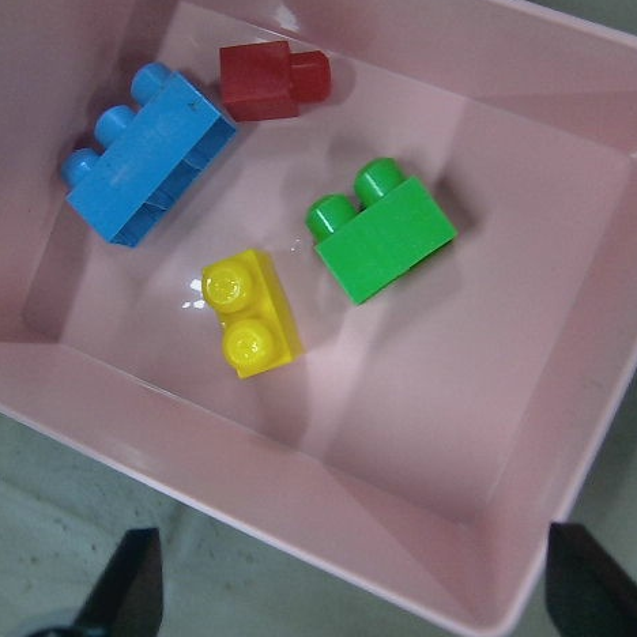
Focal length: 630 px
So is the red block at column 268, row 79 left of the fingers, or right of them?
Left
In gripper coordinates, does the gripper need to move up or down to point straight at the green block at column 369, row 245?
Up
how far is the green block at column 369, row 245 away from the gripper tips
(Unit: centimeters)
18.7 centimeters
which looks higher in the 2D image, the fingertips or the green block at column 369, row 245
The green block at column 369, row 245
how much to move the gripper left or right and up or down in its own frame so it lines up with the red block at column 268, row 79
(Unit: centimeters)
Left by 3.1 centimeters, then up by 15.9 centimeters
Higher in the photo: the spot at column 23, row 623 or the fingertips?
The fingertips
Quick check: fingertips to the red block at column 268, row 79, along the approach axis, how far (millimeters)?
193 millimeters
